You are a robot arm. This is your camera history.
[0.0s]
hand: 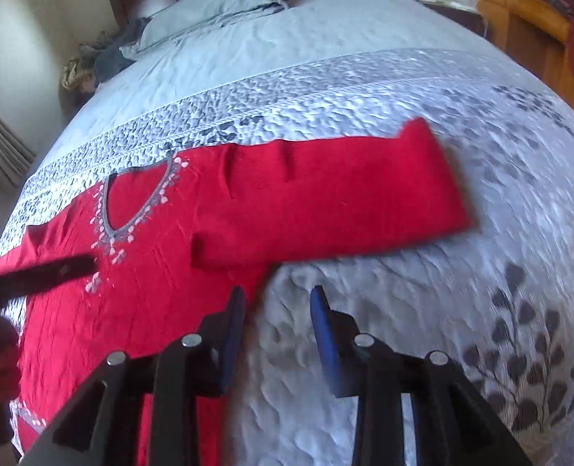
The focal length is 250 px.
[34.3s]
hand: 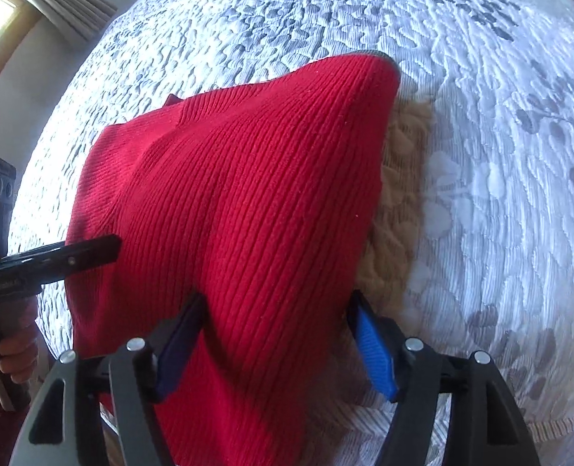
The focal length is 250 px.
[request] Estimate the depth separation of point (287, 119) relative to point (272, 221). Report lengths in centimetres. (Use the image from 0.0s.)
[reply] Approximately 10.0 cm
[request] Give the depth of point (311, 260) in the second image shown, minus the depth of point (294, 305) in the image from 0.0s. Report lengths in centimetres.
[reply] -10.2 cm
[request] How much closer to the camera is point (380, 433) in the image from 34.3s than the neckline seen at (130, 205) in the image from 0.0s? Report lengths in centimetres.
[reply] 23.0 cm
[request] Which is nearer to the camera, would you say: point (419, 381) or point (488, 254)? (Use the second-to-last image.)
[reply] Point (419, 381)
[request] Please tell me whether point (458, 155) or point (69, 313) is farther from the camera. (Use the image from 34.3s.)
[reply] Point (69, 313)
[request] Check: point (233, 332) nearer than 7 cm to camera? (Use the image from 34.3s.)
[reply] No
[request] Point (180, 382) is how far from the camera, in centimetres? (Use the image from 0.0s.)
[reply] Approximately 5.9 cm
